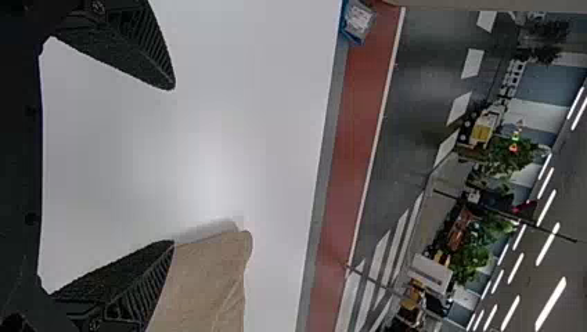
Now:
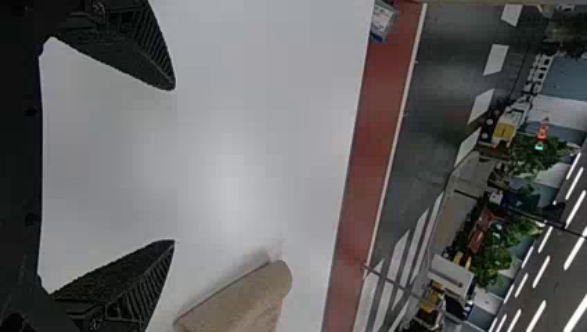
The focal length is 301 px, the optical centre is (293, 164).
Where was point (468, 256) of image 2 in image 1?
[448, 254]
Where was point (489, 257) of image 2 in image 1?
[467, 255]
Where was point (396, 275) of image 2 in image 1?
[378, 275]
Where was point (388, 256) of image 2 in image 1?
[369, 256]
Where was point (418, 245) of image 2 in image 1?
[399, 245]
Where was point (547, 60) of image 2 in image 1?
[520, 65]
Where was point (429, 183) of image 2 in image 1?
[408, 184]
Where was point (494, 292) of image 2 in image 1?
[473, 289]
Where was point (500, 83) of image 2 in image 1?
[477, 87]
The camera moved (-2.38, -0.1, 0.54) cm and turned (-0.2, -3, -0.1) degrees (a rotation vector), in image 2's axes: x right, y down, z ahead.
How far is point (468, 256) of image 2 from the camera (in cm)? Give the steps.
In image 1: (448, 254)
Lens distortion: small
Corrected for the turn = (448, 254) rotated by (0.2, 3, 0.1) degrees = (468, 256)
Shift in x = 468 - 468 = 0 px, too small to triangulate
Depth by eye ≈ 864.8 cm
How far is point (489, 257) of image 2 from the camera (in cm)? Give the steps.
In image 1: (467, 255)
Lens distortion: small
Corrected for the turn = (467, 255) rotated by (0.2, 3, 0.1) degrees = (488, 257)
Shift in x = 488 - 489 = -1 px, too small to triangulate
Depth by eye ≈ 884.2 cm
